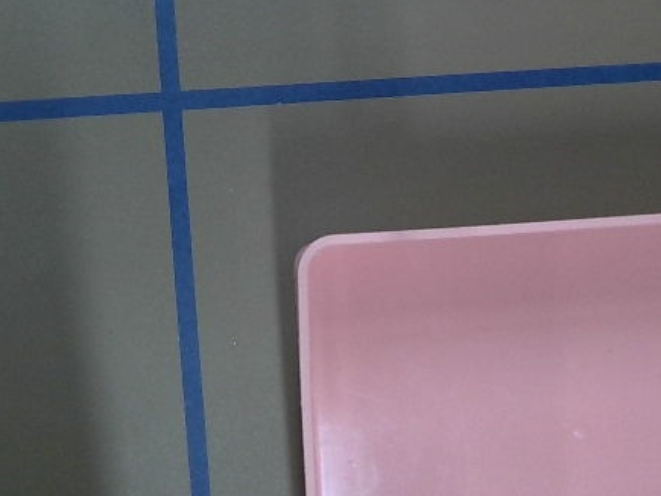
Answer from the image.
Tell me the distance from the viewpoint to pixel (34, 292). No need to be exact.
around 35 centimetres

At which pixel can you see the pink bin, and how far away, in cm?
(544, 394), 40 centimetres

